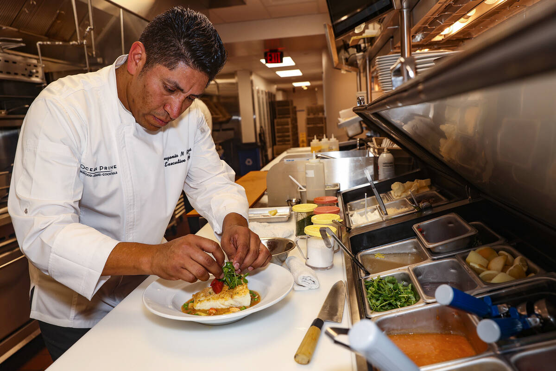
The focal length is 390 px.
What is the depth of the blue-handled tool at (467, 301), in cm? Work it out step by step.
Edges: (435, 289), (505, 312)
Actual size across the line of sight: about 11.9 cm
Apparent size = sqrt((505 - 435)^2 + (312 - 289)^2) = 74 px
Distance = focal length * actual size / apparent size = 390 * 11.9 / 74 = 62.7 cm
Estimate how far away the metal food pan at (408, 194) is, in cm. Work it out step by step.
Edges: (388, 195), (430, 189)
Actual size across the line of sight: about 23.4 cm
Apparent size = sqrt((430 - 388)^2 + (195 - 189)^2) = 42 px
Distance = focal length * actual size / apparent size = 390 * 23.4 / 42 = 217.3 cm
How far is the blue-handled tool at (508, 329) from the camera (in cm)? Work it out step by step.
Edges: (476, 329), (539, 325)
Actual size across the line of sight: about 11.9 cm
Apparent size = sqrt((539 - 476)^2 + (329 - 325)^2) = 63 px
Distance = focal length * actual size / apparent size = 390 * 11.9 / 63 = 73.7 cm
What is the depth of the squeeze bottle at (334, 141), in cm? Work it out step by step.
Edges: (333, 133), (332, 151)
Actual size across the line of sight: about 20.7 cm
Apparent size = sqrt((333 - 332)^2 + (151 - 133)^2) = 18 px
Distance = focal length * actual size / apparent size = 390 * 20.7 / 18 = 448.5 cm
